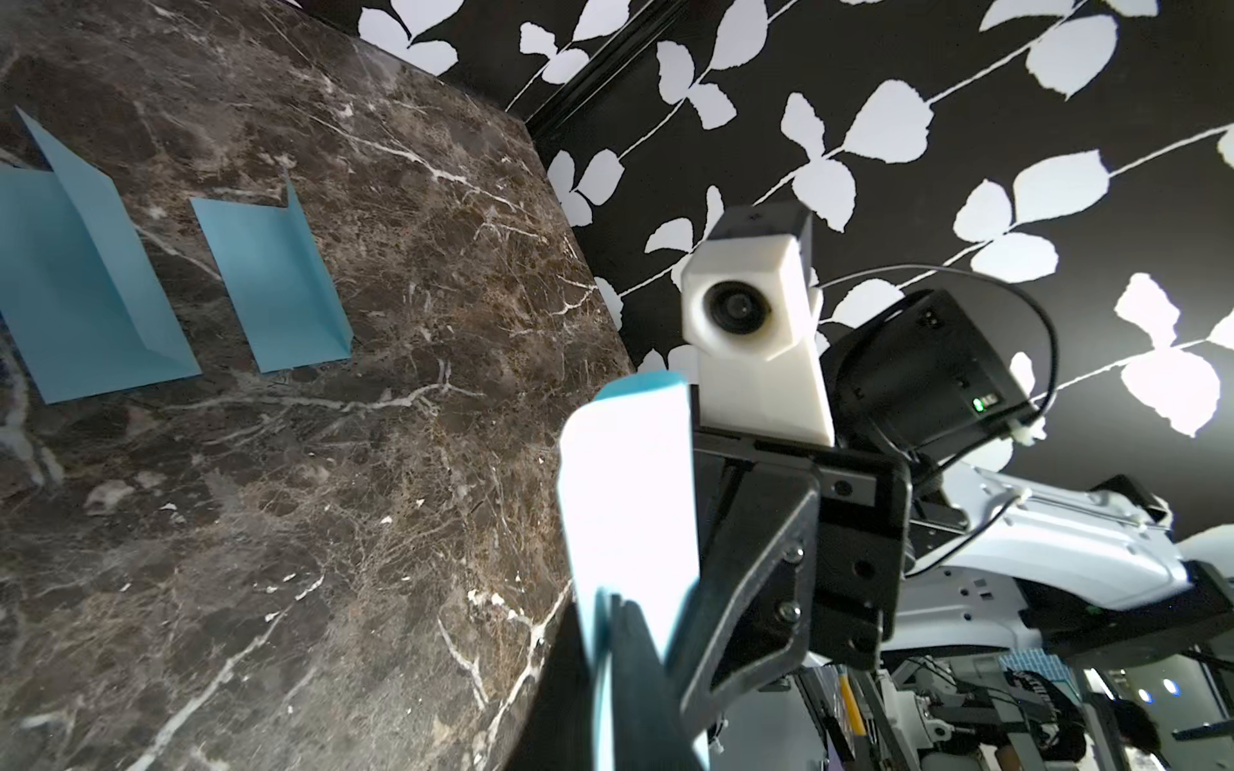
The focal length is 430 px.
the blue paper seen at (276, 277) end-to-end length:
12 cm.
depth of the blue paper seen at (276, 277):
31 cm.
